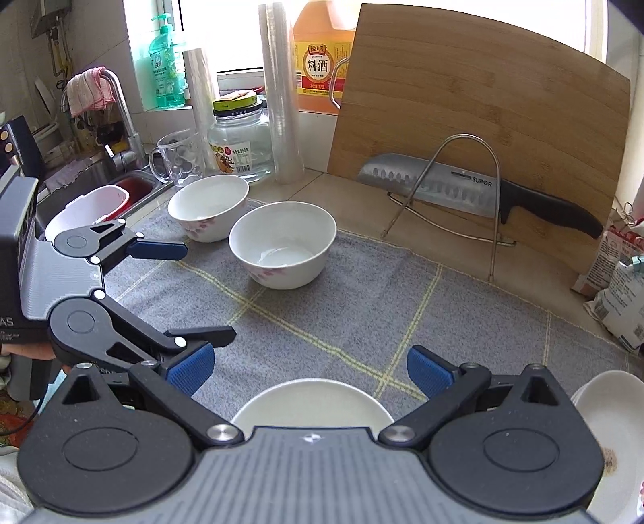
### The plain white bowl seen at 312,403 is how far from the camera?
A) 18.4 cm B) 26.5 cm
A

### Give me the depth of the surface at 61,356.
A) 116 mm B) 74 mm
A

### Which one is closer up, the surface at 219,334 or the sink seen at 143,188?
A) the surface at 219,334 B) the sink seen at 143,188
A

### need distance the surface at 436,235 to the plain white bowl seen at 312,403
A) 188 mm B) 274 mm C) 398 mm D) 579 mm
B

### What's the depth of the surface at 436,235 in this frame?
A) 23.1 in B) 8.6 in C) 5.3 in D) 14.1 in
D

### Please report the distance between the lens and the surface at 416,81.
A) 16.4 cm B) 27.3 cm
B

